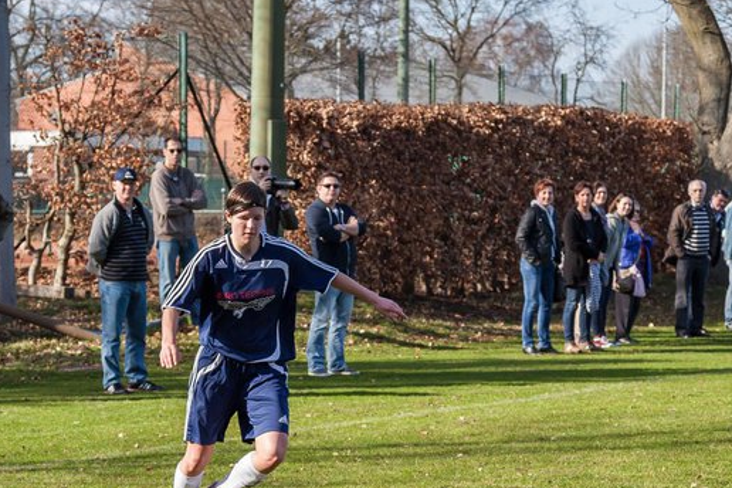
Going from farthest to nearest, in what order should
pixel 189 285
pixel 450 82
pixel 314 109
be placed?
pixel 450 82
pixel 314 109
pixel 189 285

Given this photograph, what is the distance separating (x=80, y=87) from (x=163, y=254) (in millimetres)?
7873

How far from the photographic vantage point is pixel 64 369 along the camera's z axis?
17924 millimetres

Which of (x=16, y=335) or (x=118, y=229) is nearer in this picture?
(x=118, y=229)

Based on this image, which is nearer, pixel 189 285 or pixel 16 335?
pixel 189 285

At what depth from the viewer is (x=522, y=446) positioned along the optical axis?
492 inches

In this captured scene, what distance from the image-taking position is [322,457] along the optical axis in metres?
12.0

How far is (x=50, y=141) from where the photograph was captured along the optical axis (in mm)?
24502

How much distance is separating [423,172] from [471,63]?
37.9 meters

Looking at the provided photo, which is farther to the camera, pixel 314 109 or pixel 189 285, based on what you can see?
pixel 314 109

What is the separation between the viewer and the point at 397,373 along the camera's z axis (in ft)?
59.3

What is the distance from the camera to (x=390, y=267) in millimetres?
25162

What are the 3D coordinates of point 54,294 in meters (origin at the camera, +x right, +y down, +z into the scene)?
(-3.98, 0.63, 23.14)

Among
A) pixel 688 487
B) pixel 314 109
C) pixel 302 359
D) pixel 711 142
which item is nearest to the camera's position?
pixel 688 487

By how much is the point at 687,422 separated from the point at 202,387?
20.1ft

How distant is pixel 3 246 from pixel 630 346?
24.8 feet

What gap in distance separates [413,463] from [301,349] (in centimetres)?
835

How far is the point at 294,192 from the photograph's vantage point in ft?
77.1

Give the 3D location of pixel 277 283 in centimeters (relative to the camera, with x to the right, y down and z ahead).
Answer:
(-43, 19, 875)

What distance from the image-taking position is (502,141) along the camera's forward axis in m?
27.0

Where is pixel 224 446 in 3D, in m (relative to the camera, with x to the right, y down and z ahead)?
(-0.97, 1.39, 12.49)

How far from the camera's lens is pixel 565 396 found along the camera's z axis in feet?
52.2

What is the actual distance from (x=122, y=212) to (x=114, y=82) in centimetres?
829
